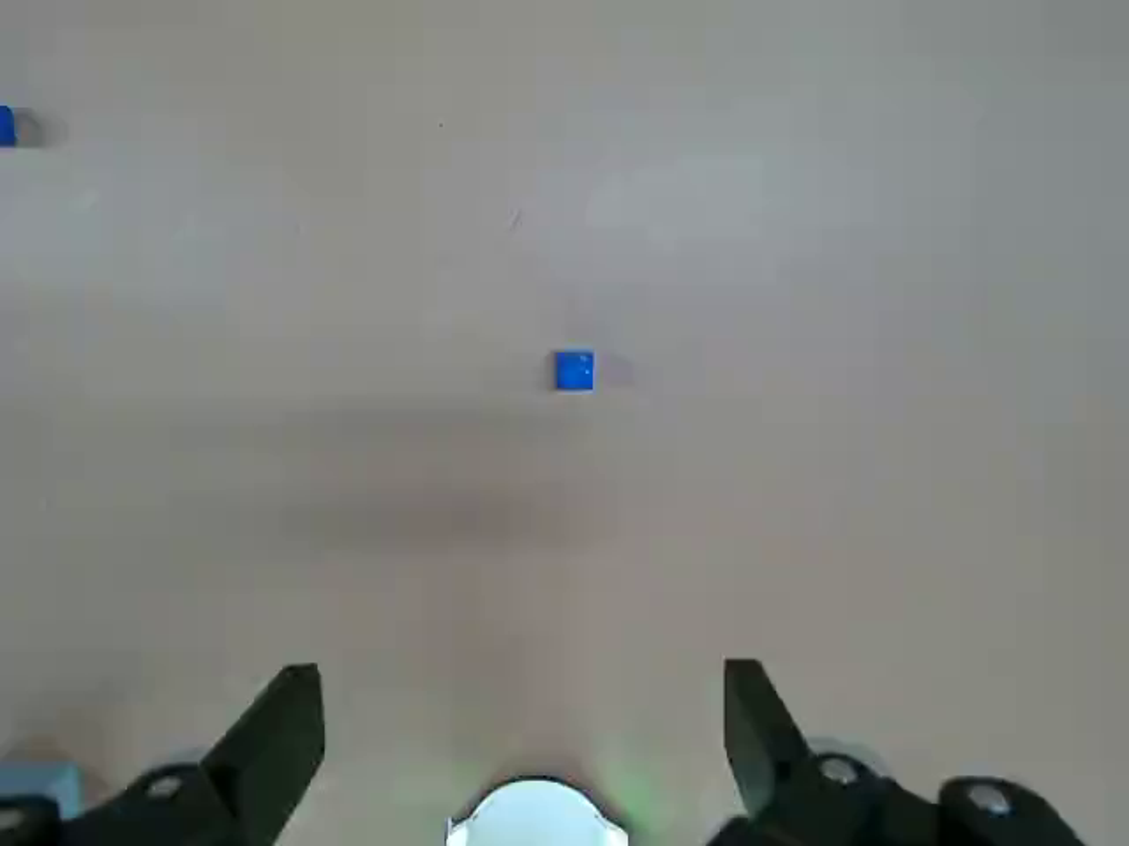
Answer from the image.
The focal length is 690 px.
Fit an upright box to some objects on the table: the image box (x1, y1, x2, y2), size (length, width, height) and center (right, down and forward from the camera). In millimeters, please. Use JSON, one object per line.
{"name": "blue cube", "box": [554, 351, 594, 391], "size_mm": [31, 31, 21], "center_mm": [10, -45, 606]}

